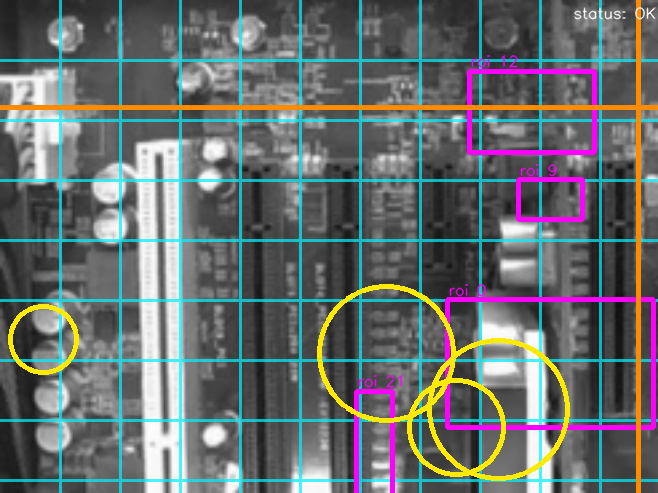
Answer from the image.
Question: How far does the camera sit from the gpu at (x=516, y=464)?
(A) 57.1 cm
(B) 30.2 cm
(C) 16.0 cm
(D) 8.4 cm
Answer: (C)

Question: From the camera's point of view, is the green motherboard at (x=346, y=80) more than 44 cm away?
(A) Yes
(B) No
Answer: (B)

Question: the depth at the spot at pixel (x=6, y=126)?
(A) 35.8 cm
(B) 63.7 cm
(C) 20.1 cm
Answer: (C)

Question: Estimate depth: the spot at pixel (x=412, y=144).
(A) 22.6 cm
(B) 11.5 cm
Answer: (A)

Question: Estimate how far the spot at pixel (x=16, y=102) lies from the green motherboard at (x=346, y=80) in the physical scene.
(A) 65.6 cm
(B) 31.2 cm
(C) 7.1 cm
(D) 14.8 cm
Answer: (C)

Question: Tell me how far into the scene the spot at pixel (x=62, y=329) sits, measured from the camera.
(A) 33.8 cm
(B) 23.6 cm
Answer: (B)

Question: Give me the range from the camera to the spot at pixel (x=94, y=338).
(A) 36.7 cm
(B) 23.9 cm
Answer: (B)

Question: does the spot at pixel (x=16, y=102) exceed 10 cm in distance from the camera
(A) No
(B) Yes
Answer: (B)

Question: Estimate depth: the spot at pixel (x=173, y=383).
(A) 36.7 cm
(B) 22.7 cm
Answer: (B)

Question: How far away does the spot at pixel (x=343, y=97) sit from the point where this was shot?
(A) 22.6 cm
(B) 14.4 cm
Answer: (A)

